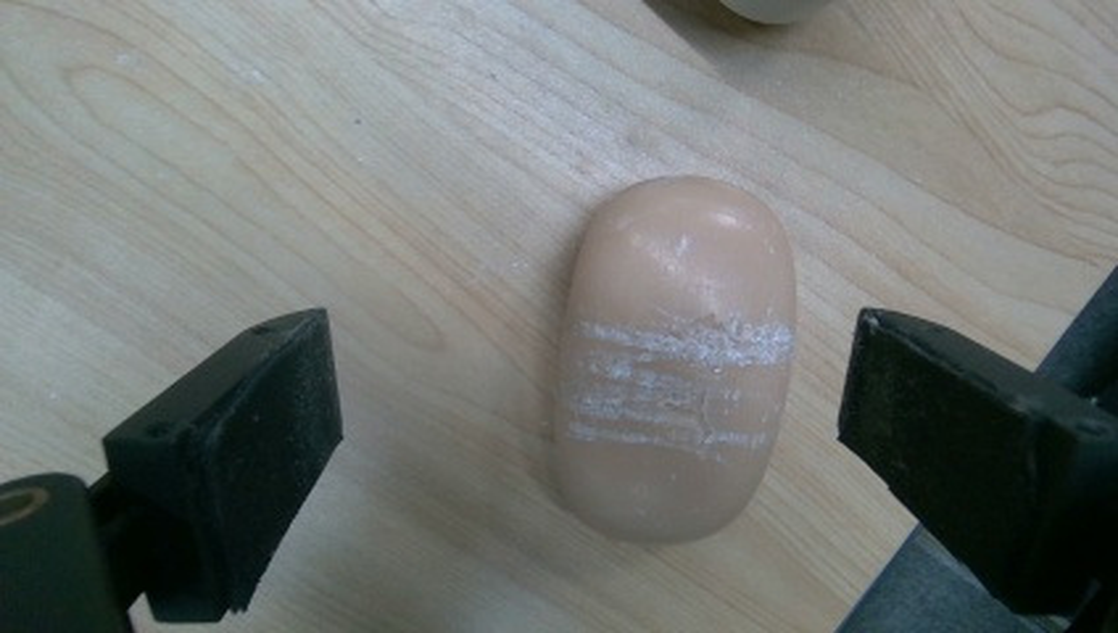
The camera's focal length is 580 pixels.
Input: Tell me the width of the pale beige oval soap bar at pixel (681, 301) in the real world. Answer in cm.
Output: approximately 5.5 centimetres
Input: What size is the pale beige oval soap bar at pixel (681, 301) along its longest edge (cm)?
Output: approximately 8.8 centimetres
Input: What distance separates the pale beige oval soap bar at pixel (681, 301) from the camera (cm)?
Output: approximately 13.1 centimetres
